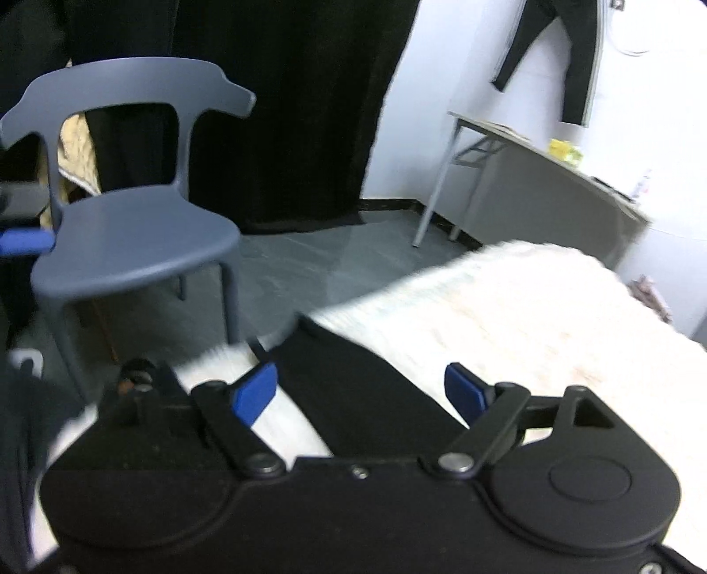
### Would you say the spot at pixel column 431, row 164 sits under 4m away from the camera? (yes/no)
yes

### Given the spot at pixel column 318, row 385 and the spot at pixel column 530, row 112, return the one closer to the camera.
the spot at pixel column 318, row 385

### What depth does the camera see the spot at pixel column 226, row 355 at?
0.31m

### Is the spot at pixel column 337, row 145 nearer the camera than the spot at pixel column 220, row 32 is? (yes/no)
no

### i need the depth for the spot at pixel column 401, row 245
1.78m

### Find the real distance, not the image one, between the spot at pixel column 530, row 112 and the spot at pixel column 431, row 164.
0.80m

